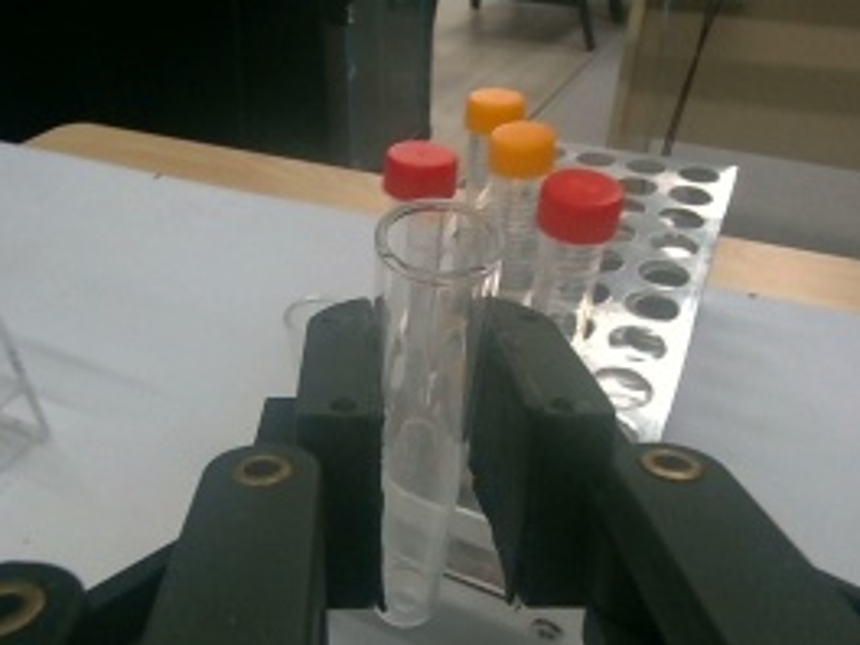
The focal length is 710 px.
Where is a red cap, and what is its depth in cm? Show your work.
Pixel: (584, 197)
Edges: (539, 206), (620, 206)
Size in pixels = 620 - 539 = 81 px
Physical size ≈ 2.0 cm
Depth = focal length * physical size / size in pixels = 710 * 2.0 / 81 = 17.5 cm
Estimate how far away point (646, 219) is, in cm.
29.1
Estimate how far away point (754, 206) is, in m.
1.974
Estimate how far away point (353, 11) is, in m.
1.499
